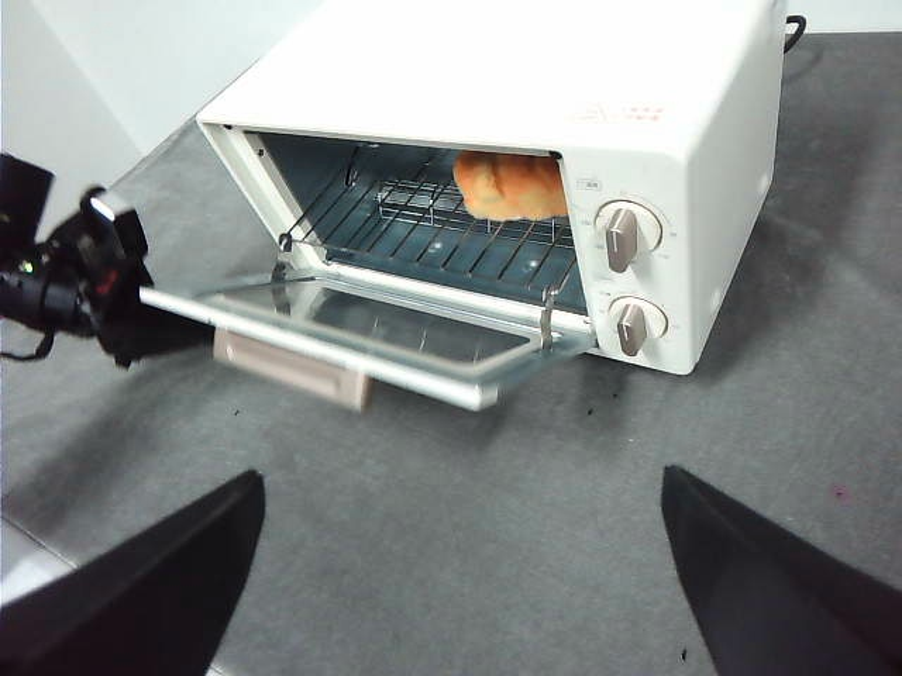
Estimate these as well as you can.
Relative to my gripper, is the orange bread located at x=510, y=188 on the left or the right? That's right.
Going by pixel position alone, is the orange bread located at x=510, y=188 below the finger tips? No.
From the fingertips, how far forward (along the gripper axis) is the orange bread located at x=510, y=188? 30.6 cm along the approach axis.
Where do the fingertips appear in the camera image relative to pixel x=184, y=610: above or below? In the camera image, the fingertips are above pixel x=184, y=610.
